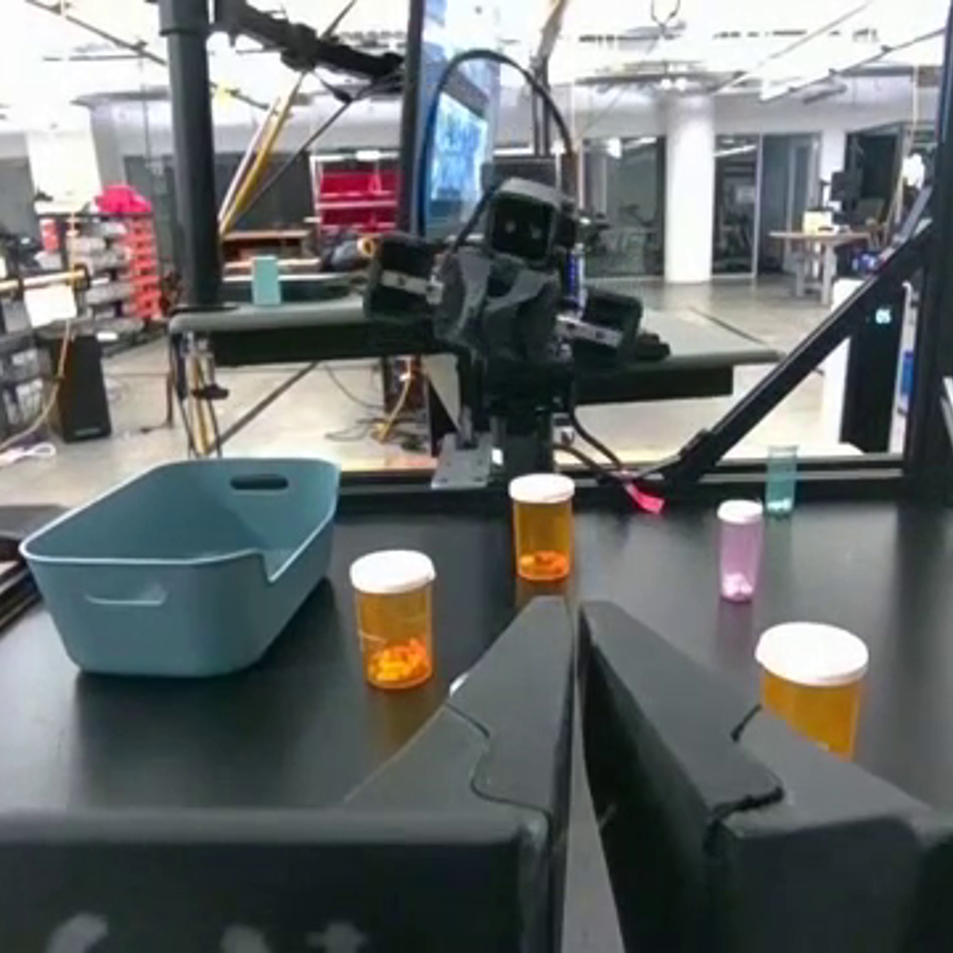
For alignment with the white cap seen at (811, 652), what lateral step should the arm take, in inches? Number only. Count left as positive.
-5.8
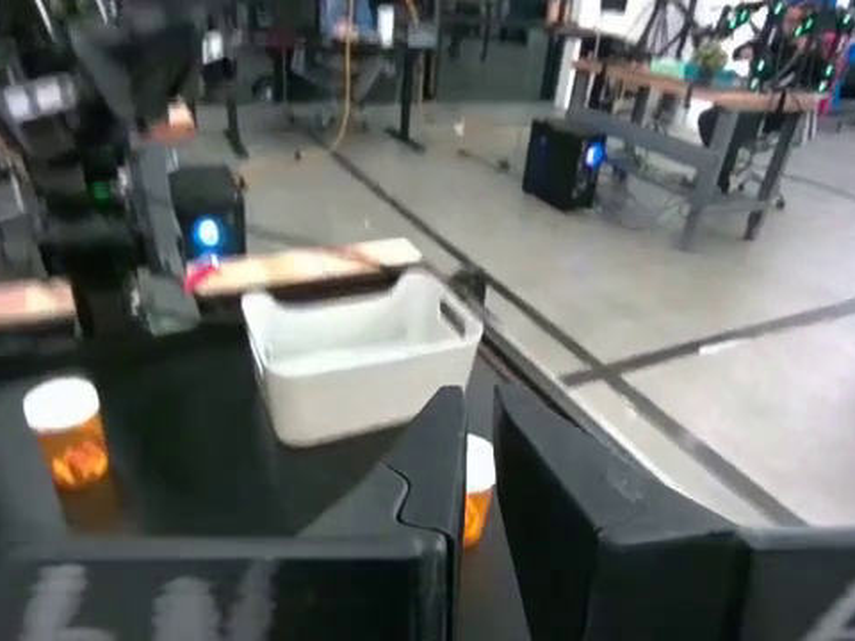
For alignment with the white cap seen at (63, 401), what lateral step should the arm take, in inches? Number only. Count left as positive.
11.0
